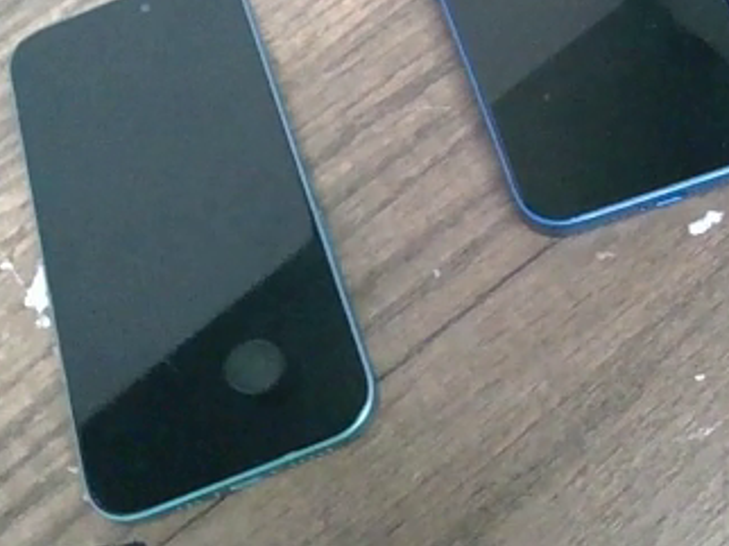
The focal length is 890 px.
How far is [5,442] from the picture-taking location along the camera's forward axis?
0.225 m

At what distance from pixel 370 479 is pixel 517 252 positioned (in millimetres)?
64

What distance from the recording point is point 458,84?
23.9cm

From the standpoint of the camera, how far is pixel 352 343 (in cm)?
20.7

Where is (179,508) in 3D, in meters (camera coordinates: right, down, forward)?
(-0.042, 0.054, 0.208)

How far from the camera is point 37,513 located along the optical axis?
21.6cm

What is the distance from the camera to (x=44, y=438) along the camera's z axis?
224 millimetres

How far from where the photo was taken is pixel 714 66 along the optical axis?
0.215 metres

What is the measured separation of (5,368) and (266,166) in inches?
3.28

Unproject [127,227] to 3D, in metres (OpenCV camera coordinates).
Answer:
(-0.060, -0.011, 0.232)

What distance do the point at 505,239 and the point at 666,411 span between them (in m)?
0.057

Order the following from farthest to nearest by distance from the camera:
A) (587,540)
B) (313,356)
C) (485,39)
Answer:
1. (485,39)
2. (313,356)
3. (587,540)

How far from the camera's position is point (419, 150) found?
0.764 feet

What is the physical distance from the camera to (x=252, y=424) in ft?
0.672

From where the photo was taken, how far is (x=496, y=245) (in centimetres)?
21.7

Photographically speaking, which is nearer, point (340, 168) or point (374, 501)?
point (374, 501)

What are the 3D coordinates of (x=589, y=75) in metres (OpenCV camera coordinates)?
(0.058, -0.050, 0.222)

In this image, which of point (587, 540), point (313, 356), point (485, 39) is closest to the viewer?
point (587, 540)

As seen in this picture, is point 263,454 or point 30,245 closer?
point 263,454

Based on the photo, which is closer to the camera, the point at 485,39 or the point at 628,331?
the point at 628,331

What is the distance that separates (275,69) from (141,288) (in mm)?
74

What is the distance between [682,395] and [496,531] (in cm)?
5.1
